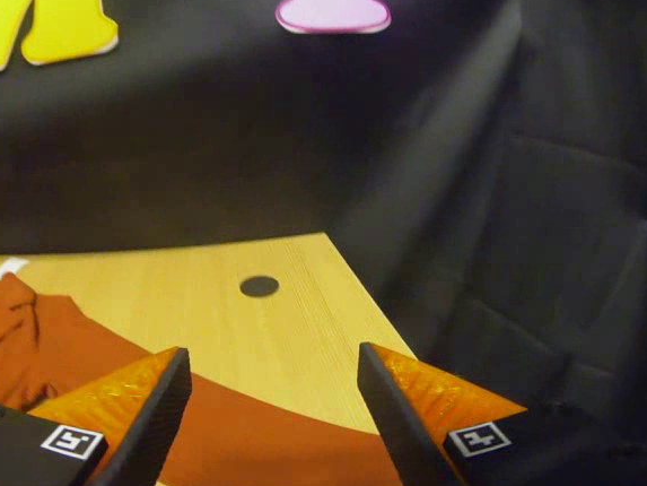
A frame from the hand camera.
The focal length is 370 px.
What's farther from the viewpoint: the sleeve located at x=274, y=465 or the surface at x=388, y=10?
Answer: The surface at x=388, y=10.
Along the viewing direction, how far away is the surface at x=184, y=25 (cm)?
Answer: About 37.4 cm.
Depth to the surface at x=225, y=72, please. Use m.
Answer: About 0.430 m.
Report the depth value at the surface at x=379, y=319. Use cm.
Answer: About 43.4 cm.
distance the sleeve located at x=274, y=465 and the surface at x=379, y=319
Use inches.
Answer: About 9.4 in.
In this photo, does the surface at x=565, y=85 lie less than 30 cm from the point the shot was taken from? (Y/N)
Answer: N.
